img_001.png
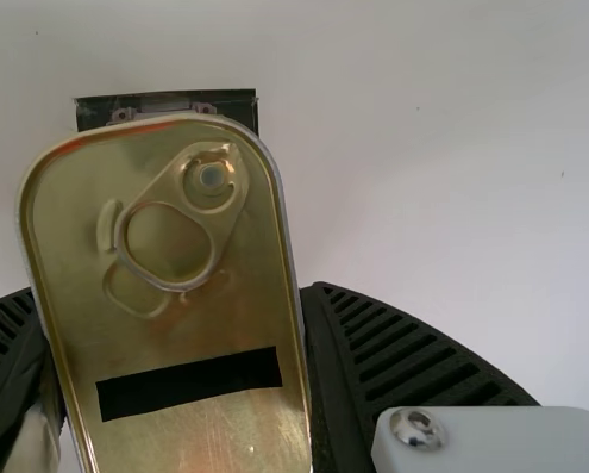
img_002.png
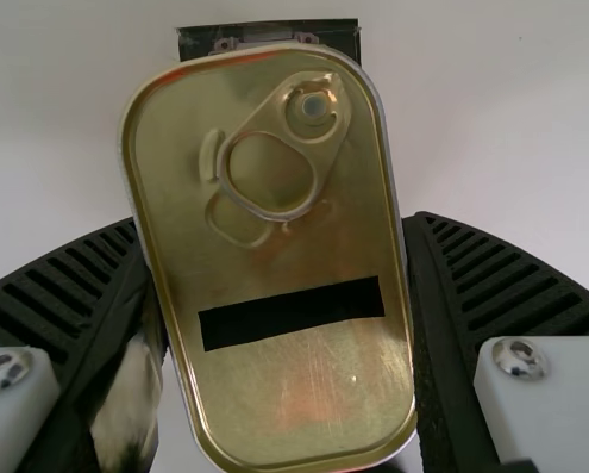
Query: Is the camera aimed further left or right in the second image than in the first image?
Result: Left
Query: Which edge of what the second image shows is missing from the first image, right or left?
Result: Left
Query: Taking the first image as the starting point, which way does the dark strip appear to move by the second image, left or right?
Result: Right
